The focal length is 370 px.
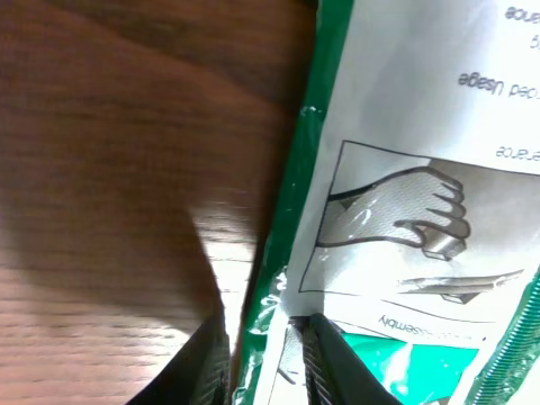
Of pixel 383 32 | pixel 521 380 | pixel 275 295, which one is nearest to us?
pixel 383 32

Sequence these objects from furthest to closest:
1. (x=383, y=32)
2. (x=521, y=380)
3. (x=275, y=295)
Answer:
(x=521, y=380) > (x=275, y=295) > (x=383, y=32)

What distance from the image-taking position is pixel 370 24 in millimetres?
63

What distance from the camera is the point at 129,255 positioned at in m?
0.081

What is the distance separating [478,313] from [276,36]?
8.0cm

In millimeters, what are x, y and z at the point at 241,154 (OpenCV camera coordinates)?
(-6, -10, 77)

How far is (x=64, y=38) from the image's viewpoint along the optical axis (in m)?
0.061

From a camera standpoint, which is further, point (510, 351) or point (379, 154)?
point (510, 351)

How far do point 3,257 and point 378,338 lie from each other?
0.087 m

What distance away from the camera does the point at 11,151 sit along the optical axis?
67 millimetres

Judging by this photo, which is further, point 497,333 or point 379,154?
point 497,333

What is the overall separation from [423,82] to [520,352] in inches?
3.24

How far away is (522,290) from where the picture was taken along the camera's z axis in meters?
0.089

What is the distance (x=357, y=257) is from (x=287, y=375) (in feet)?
0.133

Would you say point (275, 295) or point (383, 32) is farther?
point (275, 295)

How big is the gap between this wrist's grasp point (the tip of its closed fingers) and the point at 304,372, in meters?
0.016

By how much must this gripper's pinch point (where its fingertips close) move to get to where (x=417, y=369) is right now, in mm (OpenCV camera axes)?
(41, 10, 1)

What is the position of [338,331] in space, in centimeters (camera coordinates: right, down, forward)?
(1.7, 3.1, 8.9)

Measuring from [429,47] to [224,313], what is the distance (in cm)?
7.5

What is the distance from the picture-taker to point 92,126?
6.8 cm

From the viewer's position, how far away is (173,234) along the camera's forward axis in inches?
3.21

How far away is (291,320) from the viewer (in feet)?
0.289

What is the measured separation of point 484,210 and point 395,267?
0.022 m

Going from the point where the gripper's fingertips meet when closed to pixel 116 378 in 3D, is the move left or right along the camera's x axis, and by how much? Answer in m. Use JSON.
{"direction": "left", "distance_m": 0.039}

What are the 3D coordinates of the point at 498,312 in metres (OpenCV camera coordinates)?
(0.057, 0.027, 0.091)

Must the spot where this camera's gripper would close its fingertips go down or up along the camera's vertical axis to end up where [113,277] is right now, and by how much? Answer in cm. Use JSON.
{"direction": "up", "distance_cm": 1.7}

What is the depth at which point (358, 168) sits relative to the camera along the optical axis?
0.072 m
